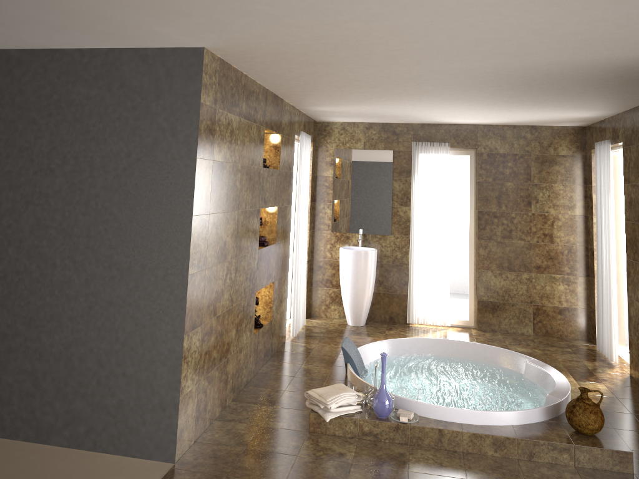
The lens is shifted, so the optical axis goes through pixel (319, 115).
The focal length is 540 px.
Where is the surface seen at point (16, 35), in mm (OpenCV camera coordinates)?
(-1894, -502, 3372)

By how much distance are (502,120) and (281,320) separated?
3.37m

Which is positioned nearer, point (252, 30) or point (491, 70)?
point (252, 30)

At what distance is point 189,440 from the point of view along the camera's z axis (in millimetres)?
3339

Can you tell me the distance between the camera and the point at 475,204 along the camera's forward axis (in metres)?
6.80

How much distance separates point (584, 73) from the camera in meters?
3.78

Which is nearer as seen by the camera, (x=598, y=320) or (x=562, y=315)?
(x=598, y=320)

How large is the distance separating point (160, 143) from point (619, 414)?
13.1ft

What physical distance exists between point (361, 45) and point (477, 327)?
4.67 m

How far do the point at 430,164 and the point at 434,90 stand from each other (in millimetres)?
2397

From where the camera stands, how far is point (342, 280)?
650cm

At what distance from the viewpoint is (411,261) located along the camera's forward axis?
21.9ft

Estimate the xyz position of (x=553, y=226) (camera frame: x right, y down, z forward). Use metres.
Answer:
(2.81, 1.34, 6.48)

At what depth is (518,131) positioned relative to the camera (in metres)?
6.70

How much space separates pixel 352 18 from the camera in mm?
2759

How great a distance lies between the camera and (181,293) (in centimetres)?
328

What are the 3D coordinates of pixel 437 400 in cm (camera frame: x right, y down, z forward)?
(88, 214, 406)

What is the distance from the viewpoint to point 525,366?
4699 millimetres

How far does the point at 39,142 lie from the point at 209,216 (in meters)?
1.24

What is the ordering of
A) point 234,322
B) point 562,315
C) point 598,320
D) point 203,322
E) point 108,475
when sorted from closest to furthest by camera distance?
1. point 108,475
2. point 203,322
3. point 234,322
4. point 598,320
5. point 562,315

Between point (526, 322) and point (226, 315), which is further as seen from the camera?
point (526, 322)

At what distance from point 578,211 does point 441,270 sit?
178 cm

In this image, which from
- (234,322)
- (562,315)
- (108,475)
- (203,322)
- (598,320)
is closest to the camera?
(108,475)
